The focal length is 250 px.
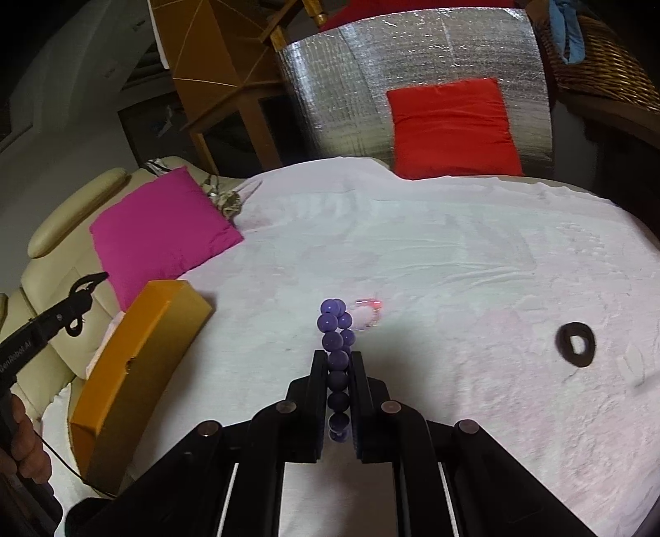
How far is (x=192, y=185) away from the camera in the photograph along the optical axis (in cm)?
61.7

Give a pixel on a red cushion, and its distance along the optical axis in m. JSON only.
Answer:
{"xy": [450, 128], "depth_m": 0.588}

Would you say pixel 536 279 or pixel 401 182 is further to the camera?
pixel 401 182

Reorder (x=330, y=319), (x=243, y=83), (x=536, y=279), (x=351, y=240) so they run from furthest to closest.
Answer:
(x=243, y=83) → (x=351, y=240) → (x=536, y=279) → (x=330, y=319)

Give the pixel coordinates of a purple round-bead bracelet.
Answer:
(336, 331)

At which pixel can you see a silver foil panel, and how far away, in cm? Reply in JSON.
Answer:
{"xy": [351, 91], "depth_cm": 75.6}

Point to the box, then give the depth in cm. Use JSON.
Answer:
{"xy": [136, 372], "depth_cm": 24.4}

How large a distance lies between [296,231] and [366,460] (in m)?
0.494

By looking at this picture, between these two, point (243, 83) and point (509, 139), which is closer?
point (509, 139)

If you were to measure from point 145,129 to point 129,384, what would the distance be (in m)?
5.040

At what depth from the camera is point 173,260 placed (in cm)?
52.2

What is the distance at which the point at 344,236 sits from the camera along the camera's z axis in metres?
0.421

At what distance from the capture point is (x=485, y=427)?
0.143 meters

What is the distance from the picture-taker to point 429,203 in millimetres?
433

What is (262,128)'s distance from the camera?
2.665 feet

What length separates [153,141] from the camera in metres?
3.086

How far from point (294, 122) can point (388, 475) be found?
1.185 m

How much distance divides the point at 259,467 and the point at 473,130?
2.765 feet

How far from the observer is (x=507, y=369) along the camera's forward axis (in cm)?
16.8

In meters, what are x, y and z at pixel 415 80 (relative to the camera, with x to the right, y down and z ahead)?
(0.289, -0.745, 0.631)

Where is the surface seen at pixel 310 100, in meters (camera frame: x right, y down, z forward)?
(-0.098, -0.792, 0.836)
